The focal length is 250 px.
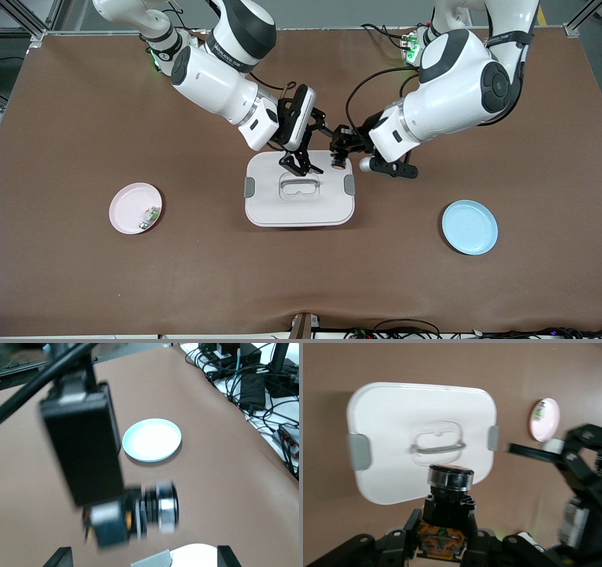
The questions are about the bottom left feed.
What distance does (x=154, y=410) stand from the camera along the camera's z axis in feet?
2.979

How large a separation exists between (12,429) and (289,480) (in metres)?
0.961

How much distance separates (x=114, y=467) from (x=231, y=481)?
0.516 meters

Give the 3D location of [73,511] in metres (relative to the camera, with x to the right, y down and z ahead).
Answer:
(-0.204, 0.152, 0.661)

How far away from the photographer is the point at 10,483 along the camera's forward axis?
76.2 centimetres

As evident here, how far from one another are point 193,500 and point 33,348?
52.4 centimetres

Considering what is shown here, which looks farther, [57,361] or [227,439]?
[227,439]

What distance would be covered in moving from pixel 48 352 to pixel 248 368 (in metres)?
0.899

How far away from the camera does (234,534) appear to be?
21.79 inches

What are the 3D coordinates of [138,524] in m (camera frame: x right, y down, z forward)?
(-0.012, 0.077, 0.267)

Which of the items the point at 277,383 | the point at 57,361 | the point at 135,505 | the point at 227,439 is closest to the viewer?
the point at 57,361

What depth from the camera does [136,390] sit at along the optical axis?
1016mm

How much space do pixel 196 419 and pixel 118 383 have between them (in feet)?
1.380

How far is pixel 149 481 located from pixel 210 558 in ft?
1.114

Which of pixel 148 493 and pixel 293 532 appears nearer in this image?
pixel 148 493

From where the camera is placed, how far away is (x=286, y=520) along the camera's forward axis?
558 millimetres

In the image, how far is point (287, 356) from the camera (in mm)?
1037

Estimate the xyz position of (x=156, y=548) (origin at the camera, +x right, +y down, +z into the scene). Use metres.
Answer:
(0.017, 0.216, 0.561)

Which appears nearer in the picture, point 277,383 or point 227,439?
point 227,439

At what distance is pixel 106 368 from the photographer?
1.181 m

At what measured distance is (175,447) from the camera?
2.470 ft

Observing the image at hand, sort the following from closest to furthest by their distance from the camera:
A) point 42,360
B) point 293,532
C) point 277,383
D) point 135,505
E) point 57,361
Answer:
point 57,361
point 42,360
point 135,505
point 293,532
point 277,383

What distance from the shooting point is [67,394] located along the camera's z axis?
18.0cm
